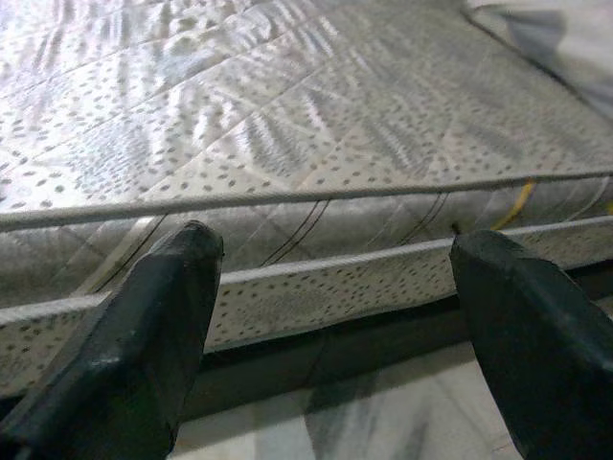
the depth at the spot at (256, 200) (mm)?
349 millimetres.

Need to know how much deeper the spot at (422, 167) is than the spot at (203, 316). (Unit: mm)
351 millimetres.

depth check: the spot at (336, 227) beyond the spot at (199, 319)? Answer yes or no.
Yes.

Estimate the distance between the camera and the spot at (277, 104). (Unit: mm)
464 millimetres.

